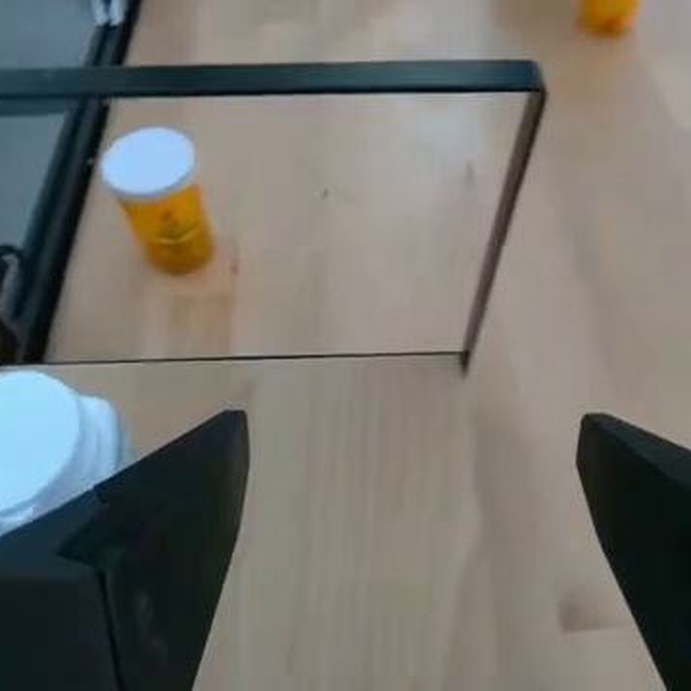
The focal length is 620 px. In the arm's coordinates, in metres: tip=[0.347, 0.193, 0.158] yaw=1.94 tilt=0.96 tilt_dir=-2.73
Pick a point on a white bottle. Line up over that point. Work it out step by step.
White bottle: at (12, 452)
Spot straight below the gripper: (404, 601)
Error right in the image ~ -0.096 m
Error up in the image ~ 0.016 m
Image right, in the arm's axes = (cos(yaw), sin(yaw)) = (cos(1.94), sin(1.94)) = (-0.361, 0.933)
Image up, in the arm's axes = (-sin(yaw), cos(yaw)) = (-0.933, -0.361)
Move = error right * image right + error up * image up = -0.096 * (-0.361, 0.933) + 0.016 * (-0.933, -0.361) = (0.020, -0.095) m
New position = tip + move = (0.347, 0.193) + (0.020, -0.095) = (0.367, 0.098) m
Length of the move = sqrt(0.020**2 + (-0.095)**2) = 0.097 m
Lined up already (within 0.02 m)? 0.097 >= 0.02, so no
